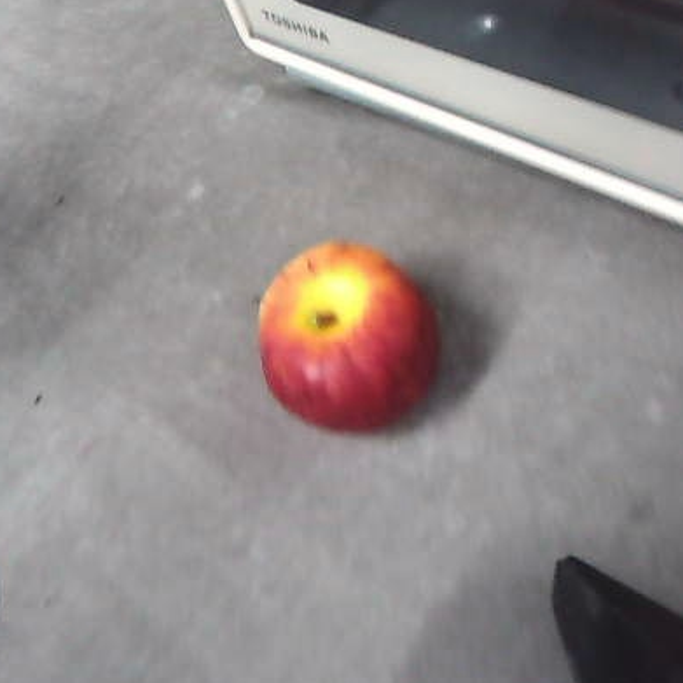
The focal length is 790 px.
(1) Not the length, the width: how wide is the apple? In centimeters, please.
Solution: 6.9
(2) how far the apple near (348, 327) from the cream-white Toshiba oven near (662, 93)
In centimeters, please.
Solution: 13.1
